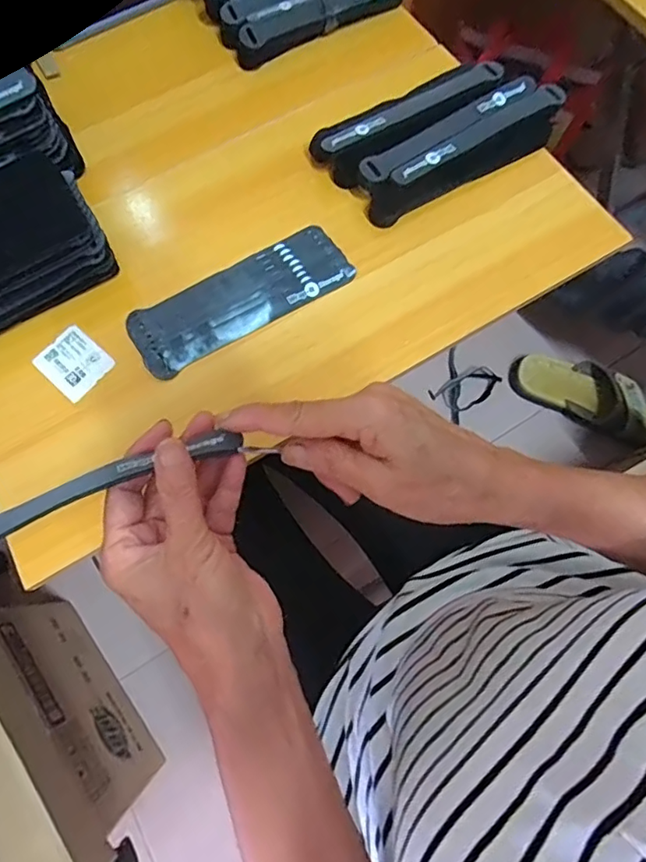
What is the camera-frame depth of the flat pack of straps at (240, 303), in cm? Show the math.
Edge pixels: (138, 353), (338, 247)
Physical size parallel to the image plane ≈ 20.1 cm
Apparent size = √((338 - 138)² + (353 - 247)²) = 226 px
Focal length ≈ 540 px
Distance from the camera = focal length · physical size / apparent size = 540 · 20.1 / 226 = 48.0 cm
